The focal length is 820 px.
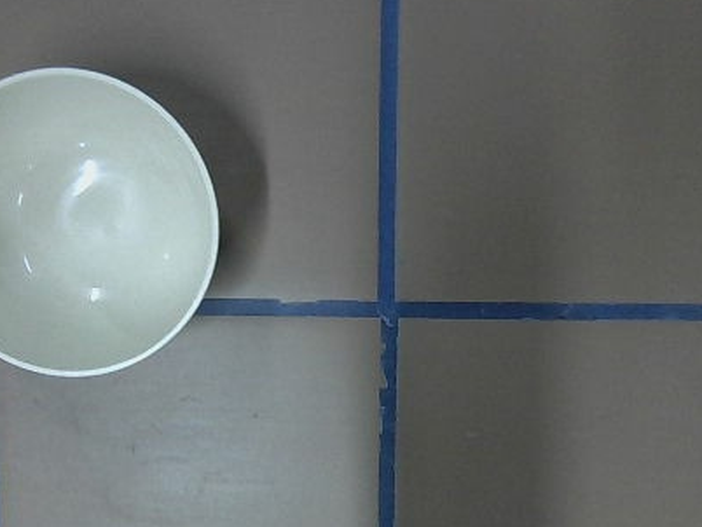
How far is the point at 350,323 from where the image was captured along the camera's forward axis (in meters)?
0.480

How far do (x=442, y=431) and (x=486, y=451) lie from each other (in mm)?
29

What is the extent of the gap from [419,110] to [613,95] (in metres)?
0.108

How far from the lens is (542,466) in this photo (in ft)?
1.604

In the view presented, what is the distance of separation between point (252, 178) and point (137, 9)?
4.37 inches

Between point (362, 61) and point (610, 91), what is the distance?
0.138 m

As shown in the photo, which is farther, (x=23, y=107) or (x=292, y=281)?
(x=292, y=281)

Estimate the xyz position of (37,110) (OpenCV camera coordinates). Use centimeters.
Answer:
(-16.5, -8.0, 43.6)

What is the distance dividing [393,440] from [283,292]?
11.2 centimetres

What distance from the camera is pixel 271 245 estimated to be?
47.6 centimetres

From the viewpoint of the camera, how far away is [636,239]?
471mm

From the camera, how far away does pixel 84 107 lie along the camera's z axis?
44.1 centimetres

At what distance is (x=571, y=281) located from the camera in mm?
475

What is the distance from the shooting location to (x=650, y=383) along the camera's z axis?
482 millimetres

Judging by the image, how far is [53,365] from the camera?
0.430 meters

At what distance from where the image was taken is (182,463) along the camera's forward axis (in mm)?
491

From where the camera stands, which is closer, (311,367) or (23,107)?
(23,107)

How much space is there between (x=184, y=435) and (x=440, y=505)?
0.533ft

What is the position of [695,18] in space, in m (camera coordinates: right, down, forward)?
(0.188, -0.133, 0.456)

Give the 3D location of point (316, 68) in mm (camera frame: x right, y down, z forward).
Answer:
(-19, -108, 462)
